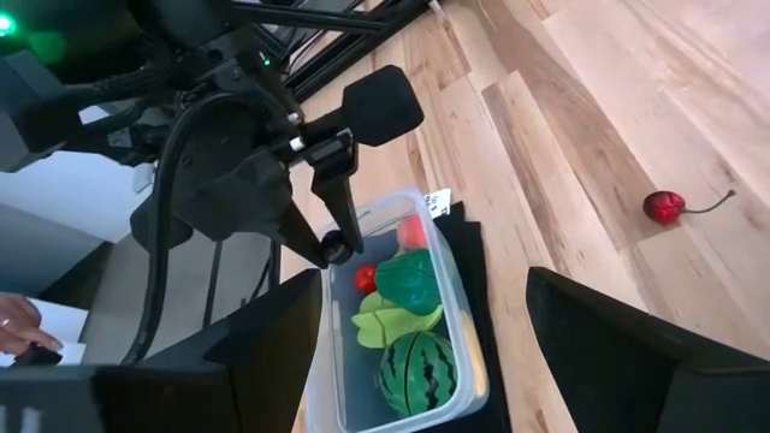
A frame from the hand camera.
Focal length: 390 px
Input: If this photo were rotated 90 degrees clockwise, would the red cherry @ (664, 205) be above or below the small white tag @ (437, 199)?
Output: Below
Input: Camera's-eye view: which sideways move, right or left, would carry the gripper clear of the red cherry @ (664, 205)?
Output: Left
